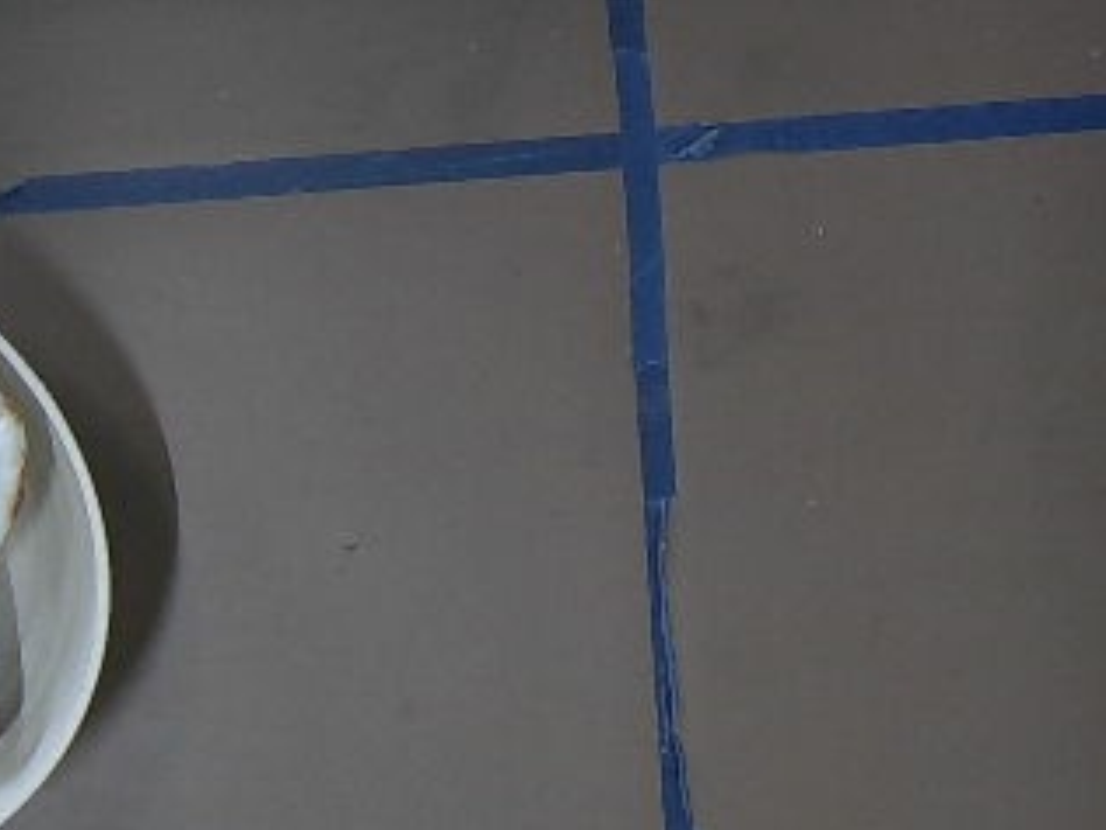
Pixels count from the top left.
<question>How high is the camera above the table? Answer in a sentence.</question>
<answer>It's 47.5 centimeters up.</answer>
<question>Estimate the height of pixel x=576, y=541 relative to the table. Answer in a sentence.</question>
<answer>Its height is 0.0 centimeters.</answer>
